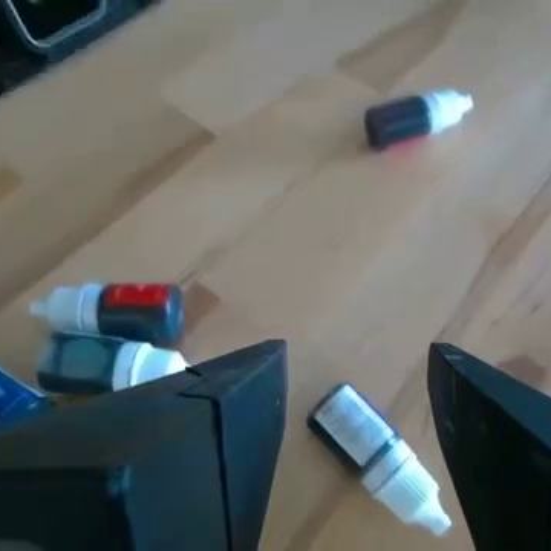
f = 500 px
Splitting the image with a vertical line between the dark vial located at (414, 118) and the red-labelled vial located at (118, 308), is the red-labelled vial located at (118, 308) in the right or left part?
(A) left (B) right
A
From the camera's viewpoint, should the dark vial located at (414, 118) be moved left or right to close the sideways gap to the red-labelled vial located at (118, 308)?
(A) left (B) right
A
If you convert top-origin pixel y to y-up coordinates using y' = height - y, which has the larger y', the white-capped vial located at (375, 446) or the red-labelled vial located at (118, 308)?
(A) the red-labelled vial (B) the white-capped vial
A
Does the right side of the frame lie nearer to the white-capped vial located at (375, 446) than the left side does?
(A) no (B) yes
B
